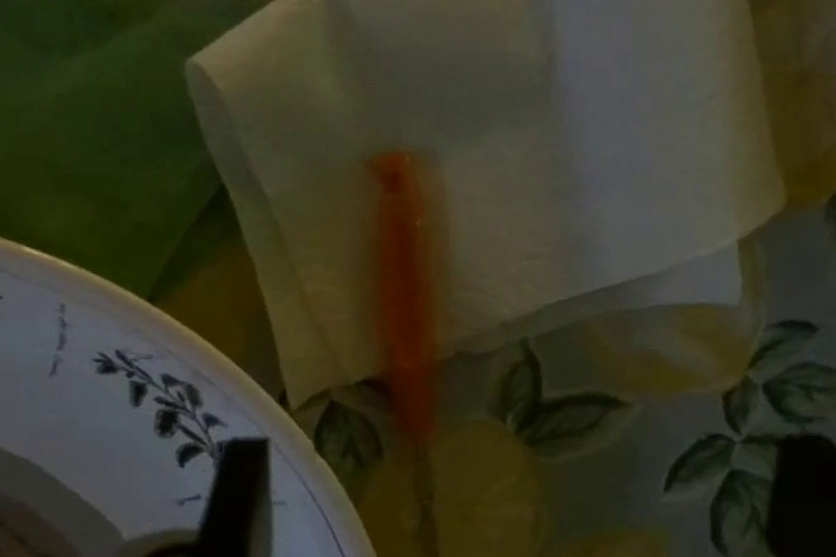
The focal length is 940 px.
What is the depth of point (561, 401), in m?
0.351
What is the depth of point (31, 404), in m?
0.320
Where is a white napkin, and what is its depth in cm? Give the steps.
Pixel: (524, 45)
Endpoints: (229, 187), (757, 62)
Apparent span = √((757 − 229)² + (187 − 62)²) = 543 px
True span ≈ 17.6 cm
Depth = focal length × true span ÷ apparent span = 940 × 17.6 ÷ 543 = 30.5 cm
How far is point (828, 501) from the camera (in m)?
0.141
